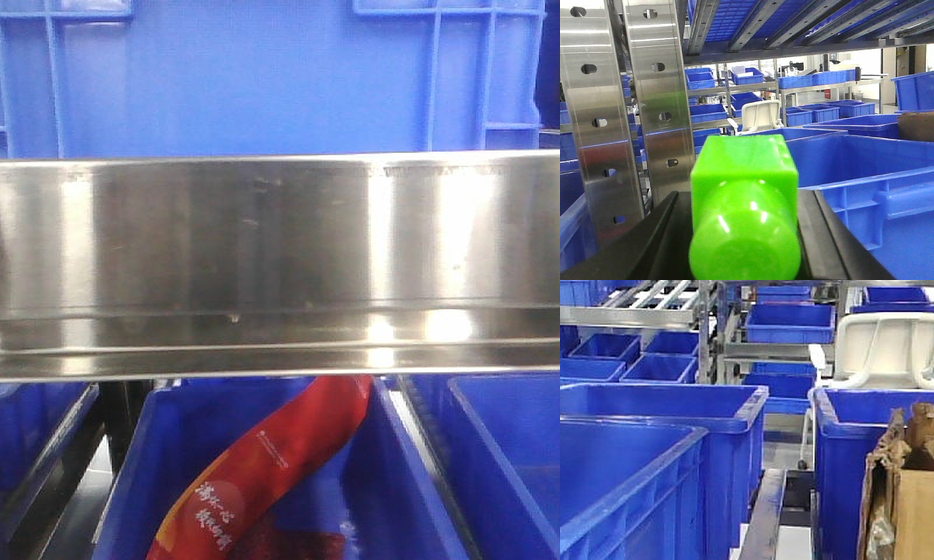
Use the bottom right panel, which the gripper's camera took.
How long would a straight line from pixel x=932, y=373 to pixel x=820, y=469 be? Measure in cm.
167.9cm.

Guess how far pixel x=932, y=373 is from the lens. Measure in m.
2.319m.

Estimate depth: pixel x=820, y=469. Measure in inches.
29.7in.

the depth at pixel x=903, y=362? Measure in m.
2.296m.

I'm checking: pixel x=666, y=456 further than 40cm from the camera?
Yep.

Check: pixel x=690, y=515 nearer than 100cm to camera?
Yep.

